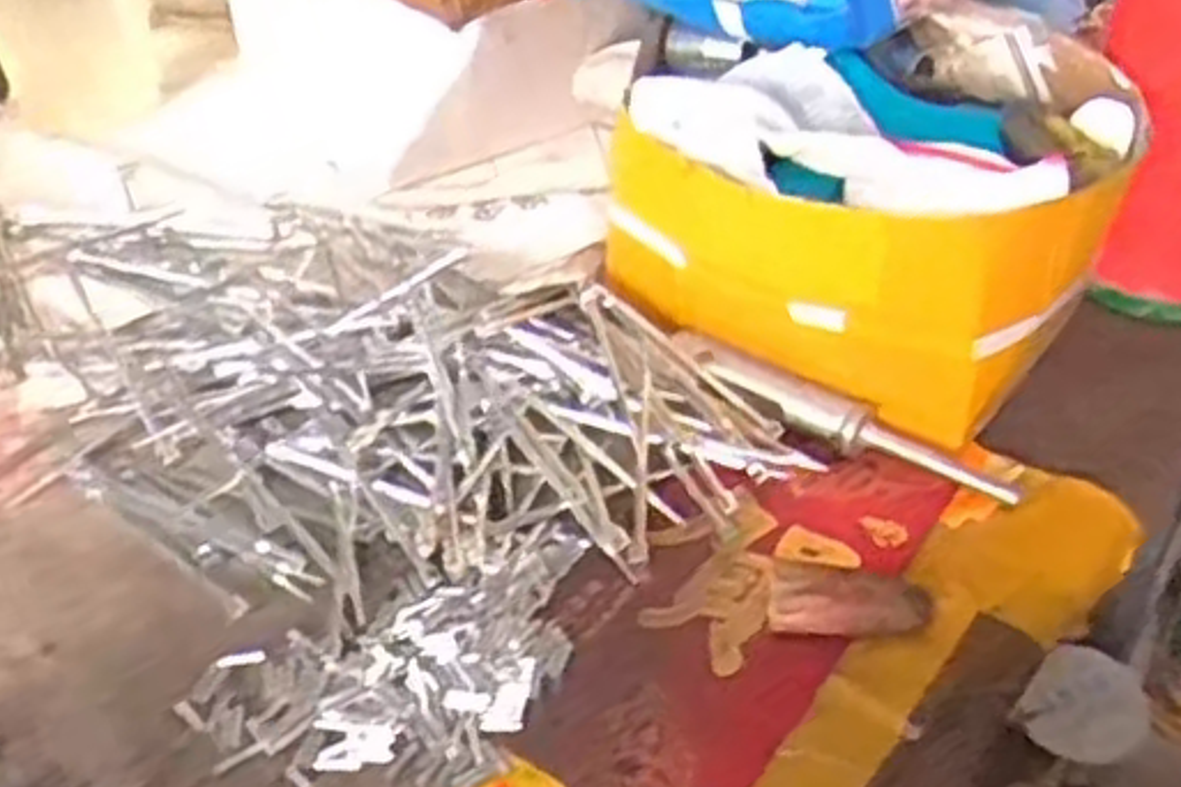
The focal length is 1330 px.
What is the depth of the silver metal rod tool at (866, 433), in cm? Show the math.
Opposite edges: (684, 351), (1021, 499)
Physical size parallel to the image plane ≈ 12.8 cm
Apparent size = sqrt((1021 - 684)^2 + (499 - 351)^2) = 368 px
Depth = focal length * physical size / apparent size = 1330 * 12.8 / 368 = 46.3 cm
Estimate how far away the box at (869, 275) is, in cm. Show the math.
Opposite edges: (605, 244), (1085, 289)
Physical size parallel to the image plane ≈ 17.4 cm
Apparent size = sqrt((1085 - 605)^2 + (289 - 244)^2) = 482 px
Depth = focal length * physical size / apparent size = 1330 * 17.4 / 482 = 48.0 cm
